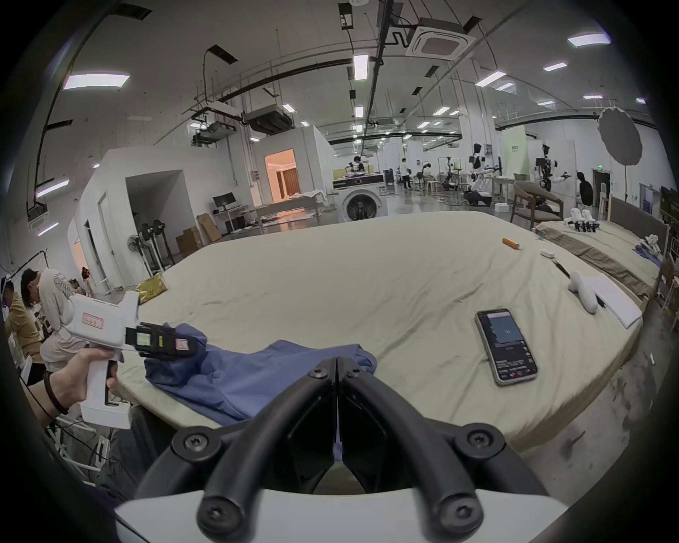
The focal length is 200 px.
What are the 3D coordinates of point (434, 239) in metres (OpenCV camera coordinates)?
(0.349, -0.120, 0.683)

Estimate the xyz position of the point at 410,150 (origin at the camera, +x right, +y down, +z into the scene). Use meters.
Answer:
(2.787, -4.825, 6.732)

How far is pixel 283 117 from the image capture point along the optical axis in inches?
193.45

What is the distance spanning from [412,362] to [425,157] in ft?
28.563

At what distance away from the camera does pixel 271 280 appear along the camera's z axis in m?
0.587

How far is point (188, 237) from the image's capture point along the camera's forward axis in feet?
14.827

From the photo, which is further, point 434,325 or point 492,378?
point 434,325

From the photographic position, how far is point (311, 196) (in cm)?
204.7

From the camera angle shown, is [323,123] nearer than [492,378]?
No

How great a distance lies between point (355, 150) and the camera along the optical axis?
23.485ft

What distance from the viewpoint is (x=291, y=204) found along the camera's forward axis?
6.992 feet

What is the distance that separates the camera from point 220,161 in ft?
17.559

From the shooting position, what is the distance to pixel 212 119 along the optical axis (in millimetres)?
4096

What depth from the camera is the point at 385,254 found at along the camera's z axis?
0.629 metres

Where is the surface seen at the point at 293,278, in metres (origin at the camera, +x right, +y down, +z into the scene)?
(-0.135, 0.019, 0.577)

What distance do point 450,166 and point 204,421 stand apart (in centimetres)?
882.8

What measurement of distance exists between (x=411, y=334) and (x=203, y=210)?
6.412 metres

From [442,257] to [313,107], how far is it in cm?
922.6

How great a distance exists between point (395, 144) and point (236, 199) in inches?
250.92

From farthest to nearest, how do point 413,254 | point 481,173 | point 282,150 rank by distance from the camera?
1. point 282,150
2. point 481,173
3. point 413,254

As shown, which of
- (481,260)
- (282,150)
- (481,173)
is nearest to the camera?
(481,260)

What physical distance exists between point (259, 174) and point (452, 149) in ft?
25.099

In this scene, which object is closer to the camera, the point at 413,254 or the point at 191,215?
the point at 413,254
